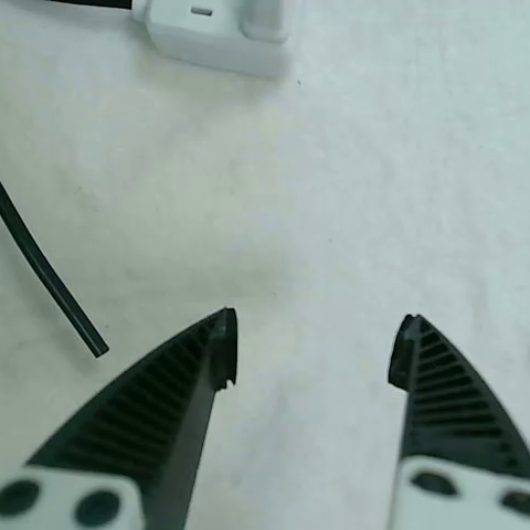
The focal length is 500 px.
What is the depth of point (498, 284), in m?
0.174
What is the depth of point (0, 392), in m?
0.171
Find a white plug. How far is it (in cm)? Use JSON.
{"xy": [216, 33], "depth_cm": 16.9}
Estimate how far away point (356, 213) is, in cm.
17.6
